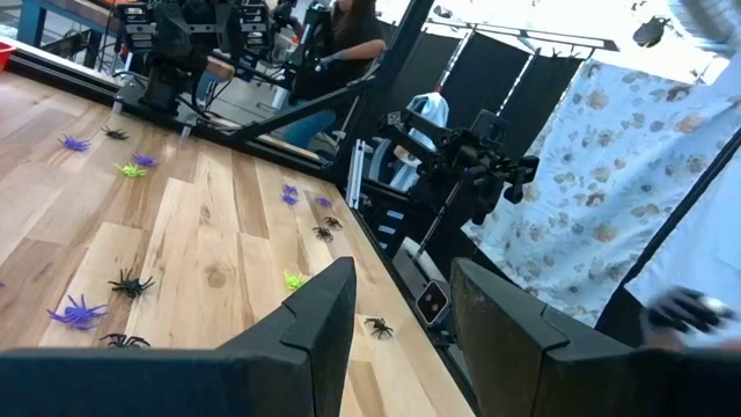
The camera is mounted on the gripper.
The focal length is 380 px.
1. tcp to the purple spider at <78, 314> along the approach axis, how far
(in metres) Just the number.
0.130
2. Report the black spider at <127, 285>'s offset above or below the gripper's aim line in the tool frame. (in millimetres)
110 down
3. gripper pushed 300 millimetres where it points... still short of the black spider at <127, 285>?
No
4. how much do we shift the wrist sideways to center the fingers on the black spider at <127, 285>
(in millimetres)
218 left
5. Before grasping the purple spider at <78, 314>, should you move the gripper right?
No
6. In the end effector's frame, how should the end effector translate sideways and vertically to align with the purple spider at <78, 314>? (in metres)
0.225 left and 0.106 down
